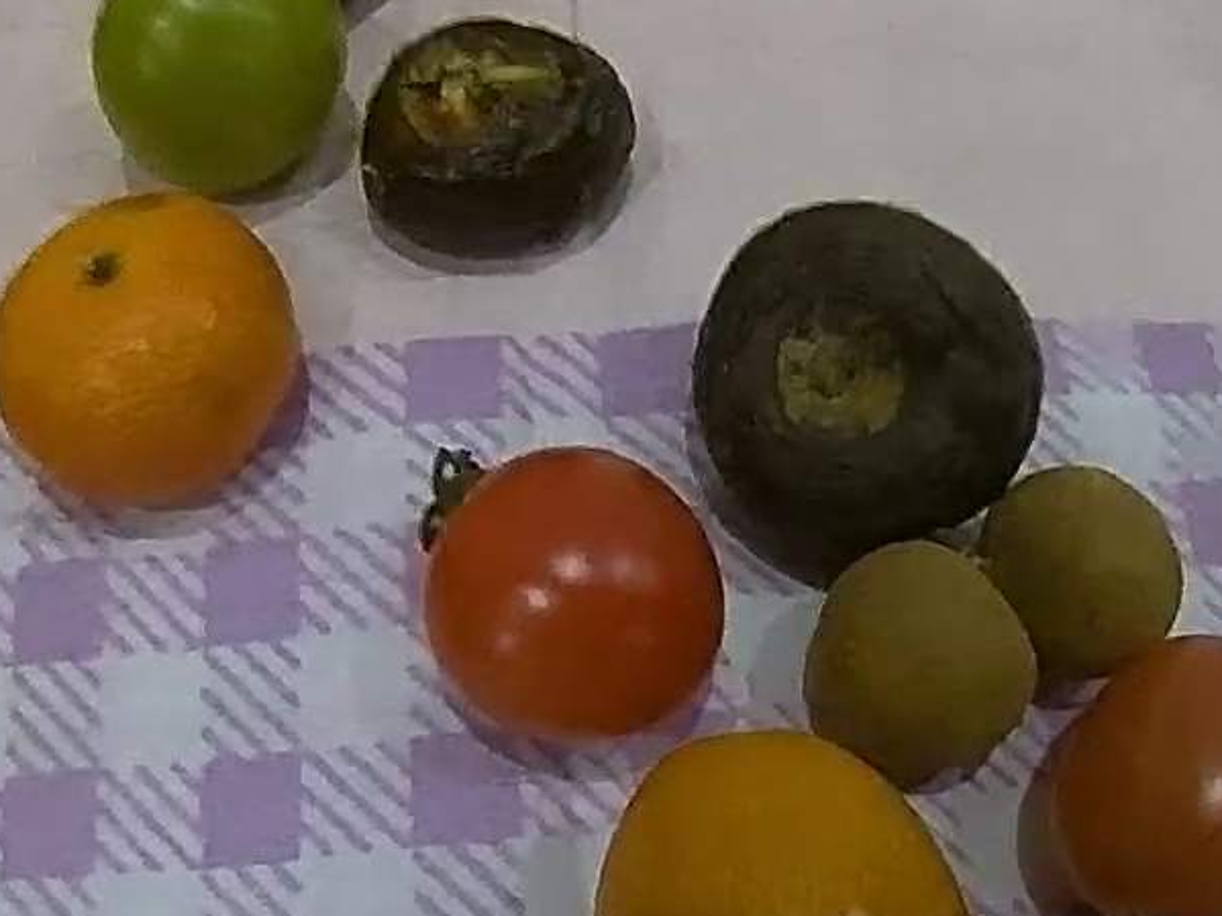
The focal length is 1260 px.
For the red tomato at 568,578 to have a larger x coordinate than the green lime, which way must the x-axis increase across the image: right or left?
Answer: right
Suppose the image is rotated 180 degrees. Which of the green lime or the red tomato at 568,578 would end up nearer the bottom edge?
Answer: the green lime
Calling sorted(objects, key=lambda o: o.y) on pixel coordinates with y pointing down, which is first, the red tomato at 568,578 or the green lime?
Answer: the green lime
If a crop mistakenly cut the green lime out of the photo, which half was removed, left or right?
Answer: left
